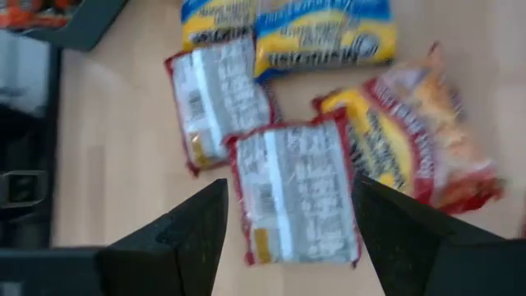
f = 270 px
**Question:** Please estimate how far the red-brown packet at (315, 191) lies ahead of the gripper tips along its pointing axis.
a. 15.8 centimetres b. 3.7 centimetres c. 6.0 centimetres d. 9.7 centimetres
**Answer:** d. 9.7 centimetres

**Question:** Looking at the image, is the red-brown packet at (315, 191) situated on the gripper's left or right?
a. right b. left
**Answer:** a. right

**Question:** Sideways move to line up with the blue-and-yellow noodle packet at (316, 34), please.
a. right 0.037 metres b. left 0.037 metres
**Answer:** a. right 0.037 metres

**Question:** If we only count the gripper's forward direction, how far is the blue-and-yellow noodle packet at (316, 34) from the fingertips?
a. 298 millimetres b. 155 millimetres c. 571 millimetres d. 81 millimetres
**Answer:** b. 155 millimetres

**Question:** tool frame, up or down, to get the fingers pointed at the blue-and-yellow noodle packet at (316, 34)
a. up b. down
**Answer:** a. up

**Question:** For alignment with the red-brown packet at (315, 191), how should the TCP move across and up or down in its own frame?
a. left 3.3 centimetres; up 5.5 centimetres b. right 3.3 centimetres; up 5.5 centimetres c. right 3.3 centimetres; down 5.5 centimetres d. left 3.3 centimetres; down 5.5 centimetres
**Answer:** c. right 3.3 centimetres; down 5.5 centimetres

